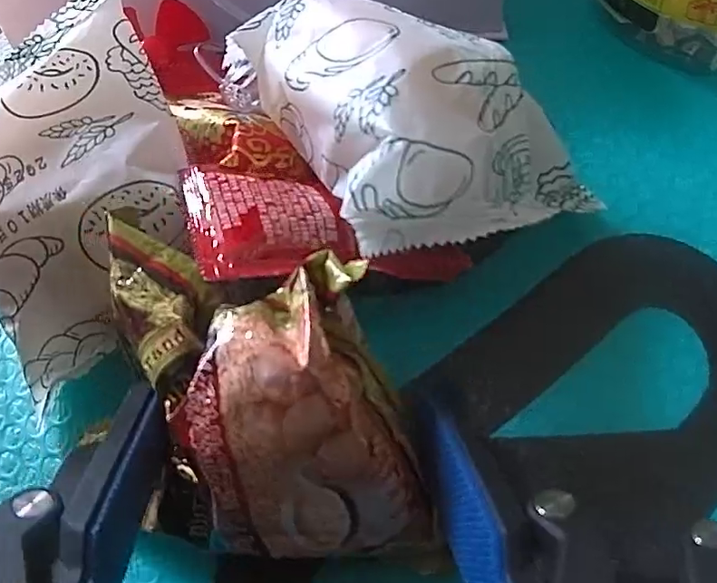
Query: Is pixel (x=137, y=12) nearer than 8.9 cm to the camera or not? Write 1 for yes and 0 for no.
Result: 0
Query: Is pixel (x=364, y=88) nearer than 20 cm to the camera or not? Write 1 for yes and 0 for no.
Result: 1
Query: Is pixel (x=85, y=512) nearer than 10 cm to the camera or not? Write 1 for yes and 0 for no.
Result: 1
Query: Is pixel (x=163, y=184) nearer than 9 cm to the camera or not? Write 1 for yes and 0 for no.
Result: 0
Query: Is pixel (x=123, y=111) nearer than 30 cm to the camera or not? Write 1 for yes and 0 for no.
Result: 1
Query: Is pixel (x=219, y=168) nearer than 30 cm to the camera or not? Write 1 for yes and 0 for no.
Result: 1
